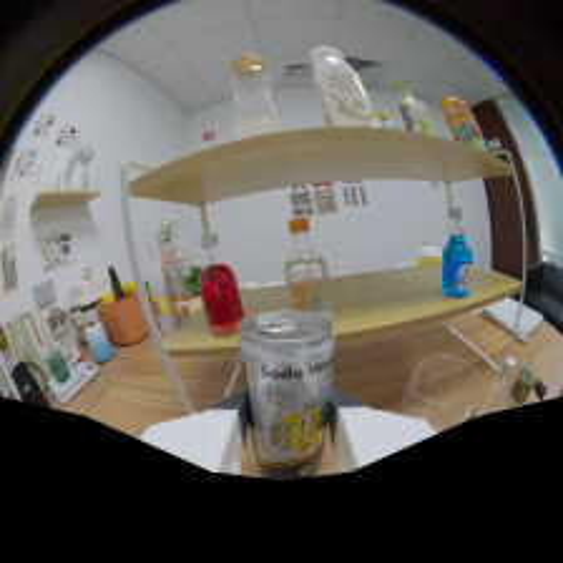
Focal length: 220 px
lens-to-orange cap at pixel (300, 227) distance (centimeters) = 18.7
farther from lens, the blue bottle at pixel (456, 262) or the green plant at pixel (192, 280) = green plant
camera-to-point at (408, 270) distance (centimeters) = 32.9
the red bottle at pixel (222, 297) z-depth (centimeters) = 19.9
excess range of the point at (240, 315) relative to the point at (187, 420) (centimeters) = 13.5
depth at the point at (451, 199) (centimeters) = 30.8
